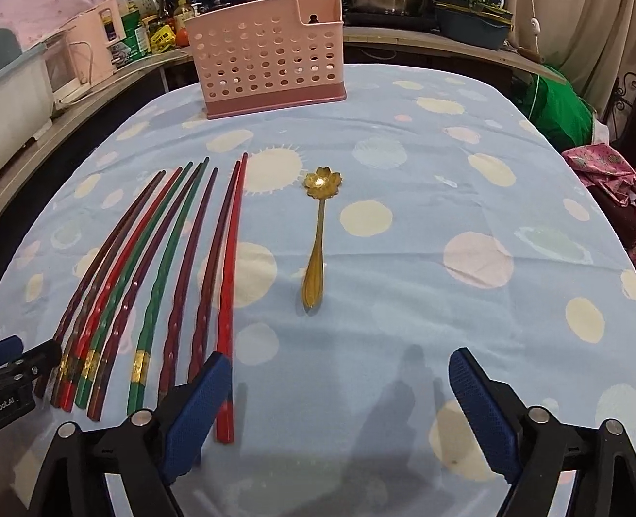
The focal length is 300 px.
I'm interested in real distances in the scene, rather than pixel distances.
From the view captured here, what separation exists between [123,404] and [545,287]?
0.268 metres

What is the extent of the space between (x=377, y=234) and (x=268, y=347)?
9.8 centimetres

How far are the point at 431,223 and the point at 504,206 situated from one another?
7.0 centimetres

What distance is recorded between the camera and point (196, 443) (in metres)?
0.074

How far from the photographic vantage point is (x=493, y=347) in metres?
0.134

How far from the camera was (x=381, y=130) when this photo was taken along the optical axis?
0.912 ft

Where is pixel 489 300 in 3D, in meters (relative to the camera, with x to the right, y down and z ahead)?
(0.098, 0.023, 0.152)

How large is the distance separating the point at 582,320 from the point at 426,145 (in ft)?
0.660

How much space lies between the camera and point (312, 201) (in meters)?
0.218

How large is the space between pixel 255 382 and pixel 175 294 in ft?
0.262

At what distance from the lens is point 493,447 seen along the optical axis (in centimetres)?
6.4

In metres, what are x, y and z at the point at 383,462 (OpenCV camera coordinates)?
(0.027, 0.089, 0.108)

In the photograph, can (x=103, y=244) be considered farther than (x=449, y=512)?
Yes

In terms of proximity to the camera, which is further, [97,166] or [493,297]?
[97,166]

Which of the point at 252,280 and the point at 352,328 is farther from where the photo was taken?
the point at 252,280

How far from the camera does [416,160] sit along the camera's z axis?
24.0 cm

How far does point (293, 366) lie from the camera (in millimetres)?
142

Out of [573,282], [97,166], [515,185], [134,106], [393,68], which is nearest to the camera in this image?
[573,282]

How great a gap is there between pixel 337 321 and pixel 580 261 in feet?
0.614

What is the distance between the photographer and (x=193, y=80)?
2.536ft

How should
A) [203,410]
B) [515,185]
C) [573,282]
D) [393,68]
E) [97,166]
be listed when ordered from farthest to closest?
[393,68], [97,166], [515,185], [573,282], [203,410]

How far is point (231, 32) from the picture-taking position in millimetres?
264

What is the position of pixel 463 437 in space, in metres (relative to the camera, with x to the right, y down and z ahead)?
(0.066, 0.082, 0.109)
